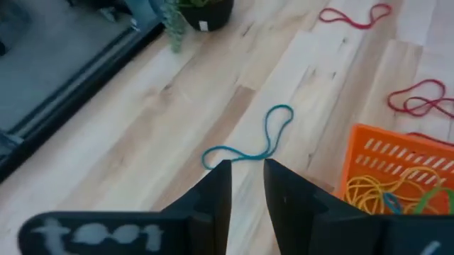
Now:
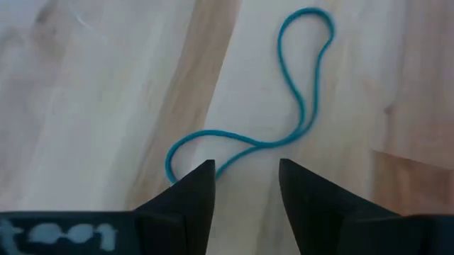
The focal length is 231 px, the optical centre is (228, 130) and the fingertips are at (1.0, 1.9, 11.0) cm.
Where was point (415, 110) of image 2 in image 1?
[323, 158]
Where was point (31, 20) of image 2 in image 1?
[162, 88]
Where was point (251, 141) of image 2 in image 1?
[242, 154]
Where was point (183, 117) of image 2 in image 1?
[214, 139]
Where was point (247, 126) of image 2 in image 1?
[242, 147]
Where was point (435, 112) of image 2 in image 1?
[332, 161]
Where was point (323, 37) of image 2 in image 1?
[287, 118]
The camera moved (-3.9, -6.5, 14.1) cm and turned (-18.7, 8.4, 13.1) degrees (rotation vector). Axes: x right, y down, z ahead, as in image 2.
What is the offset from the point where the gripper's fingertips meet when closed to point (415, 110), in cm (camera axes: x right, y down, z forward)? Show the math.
Same point in image 1: (323, 158)
Lens distortion: small
Without the rotation = (323, 158) rotated by (18.7, -8.4, -13.1) degrees = (283, 65)
Disparity in x = 283 - 415 = -132 px
Pixels from centre = 283 - 228 = 55 px
Depth = (focal length × move right - pixels from centre × move ahead) / disparity = (231 × (-3.9) - 55 × 14.1) / (-132) = (-900.9 - 775.5) / (-132) = -1676.4 / (-132) = 12.7 cm
Right of the camera = (x - centre x) × depth / focal length = (415 - 228) × 12.7 / 231 = 10.3 cm
Down from the camera = (y - centre y) × depth / focal length = (110 - 130) × 12.7 / 231 = -1.1 cm
Offset = (right, down, depth) - fingertips = (10.3, -1.1, 12.7) - (1.0, 1.9, 11.0) = (9.3, -3.0, 1.7) cm
Between the fingers? no
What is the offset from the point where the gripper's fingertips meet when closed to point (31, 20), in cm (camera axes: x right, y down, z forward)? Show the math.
Same point in image 1: (162, 88)
Lens distortion: small
Without the rotation = (162, 88) rotated by (18.7, -8.4, -13.1) degrees = (94, 21)
Disparity in x = 94 - 31 = 63 px
Pixels from centre = 94 - 228 = -134 px
Depth = (focal length × move right - pixels from centre × move ahead) / disparity = (231 × (-3.9) - (-134) × 14.1) / 63 = (-900.9 - (-1889.4)) / 63 = 988.5 / 63 = 15.7 cm
Right of the camera ≈ -13.6 cm
Down from the camera ≈ -7.5 cm
Offset = (right, down, depth) - fingertips = (-13.6, -7.5, 15.7) - (1.0, 1.9, 11.0) = (-14.6, -9.4, 4.7) cm
Between the fingers? no
